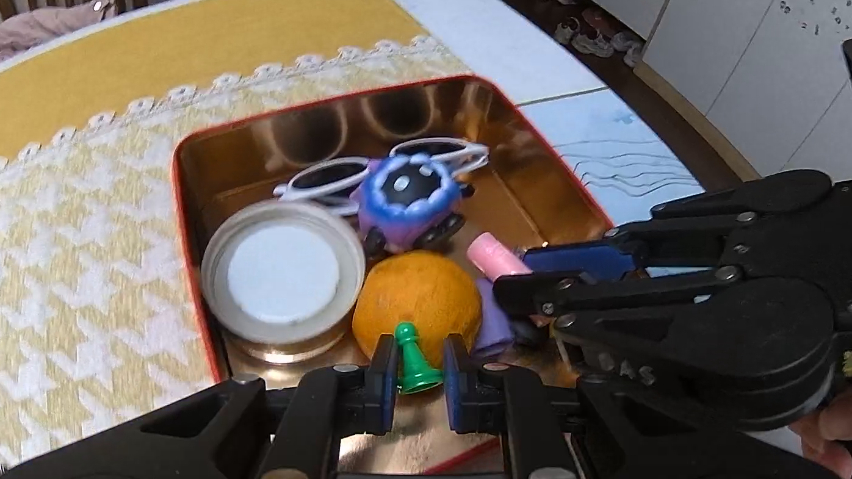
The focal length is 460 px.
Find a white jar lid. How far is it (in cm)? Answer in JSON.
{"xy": [282, 275], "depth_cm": 20.4}
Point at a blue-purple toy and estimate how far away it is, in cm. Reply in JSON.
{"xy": [405, 202], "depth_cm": 20.7}
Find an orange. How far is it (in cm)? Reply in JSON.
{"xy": [417, 307], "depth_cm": 17.1}
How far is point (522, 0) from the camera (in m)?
2.13
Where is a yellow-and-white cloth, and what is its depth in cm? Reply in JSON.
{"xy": [58, 257], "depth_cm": 21.5}
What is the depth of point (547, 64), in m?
0.40
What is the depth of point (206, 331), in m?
0.15
